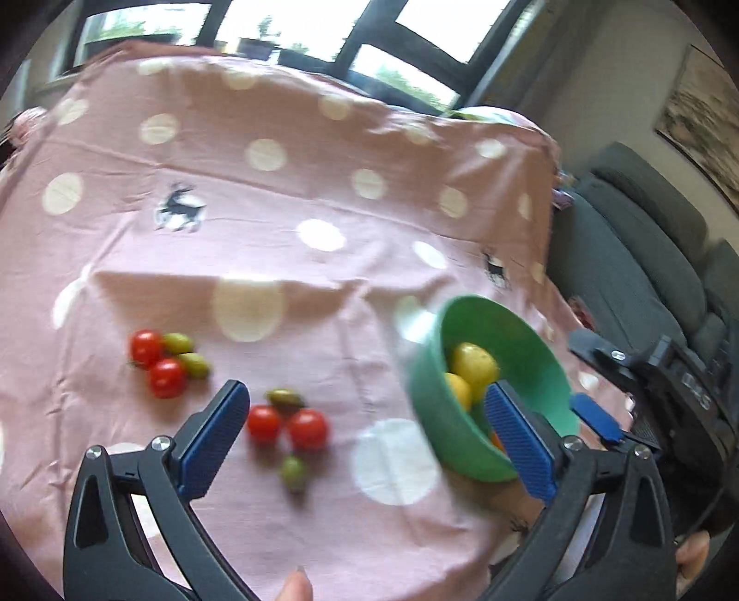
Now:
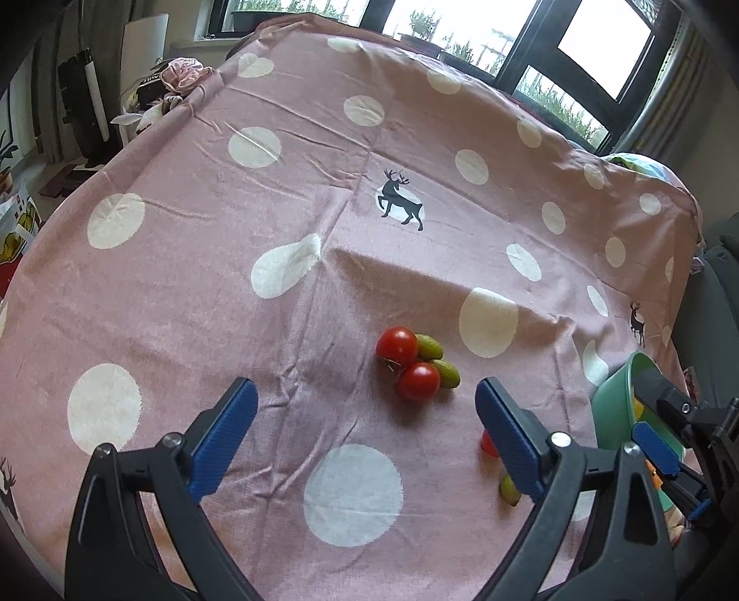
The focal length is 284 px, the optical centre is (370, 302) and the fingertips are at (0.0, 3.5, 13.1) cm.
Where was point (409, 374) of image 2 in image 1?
[155, 372]
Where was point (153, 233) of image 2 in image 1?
out of view
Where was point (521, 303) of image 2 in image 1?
[292, 277]
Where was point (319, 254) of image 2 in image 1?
[86, 280]
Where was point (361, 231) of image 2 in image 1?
[131, 249]
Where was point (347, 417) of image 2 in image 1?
[114, 418]
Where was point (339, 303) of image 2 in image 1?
[99, 320]
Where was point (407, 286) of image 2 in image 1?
[158, 289]
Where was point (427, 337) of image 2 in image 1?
[175, 334]
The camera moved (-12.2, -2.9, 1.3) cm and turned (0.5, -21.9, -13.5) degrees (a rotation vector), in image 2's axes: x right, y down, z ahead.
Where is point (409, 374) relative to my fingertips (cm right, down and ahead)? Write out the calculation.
Match in image 1: (155, 372)
Lens distortion: too large to triangulate
Depth ≈ 19.0 cm
Right of the camera = (x - centre x) · depth / focal length = (409 - 370) · 19.0 / 284 = 2.6 cm
Down from the camera = (y - centre y) · depth / focal length = (374 - 302) · 19.0 / 284 = 4.8 cm
From the fingertips = (right, down, depth) - fingertips = (2.6, 4.8, 19.0) - (0.0, 3.5, 13.1) = (2.6, 1.3, 5.9) cm
Would closing now pinch that exact spot? no
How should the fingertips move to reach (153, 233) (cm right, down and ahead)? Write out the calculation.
Match in image 1: out of view, so can't triangulate
Depth ≈ 19.9 cm
Right of the camera ≈ -20.0 cm
Down from the camera ≈ -6.4 cm
From the fingertips = (right, down, depth) - fingertips = (-20.0, -6.4, 19.9) - (0.0, 3.5, 13.1) = (-20.0, -9.9, 6.8) cm
Would closing now pinch that exact spot? no
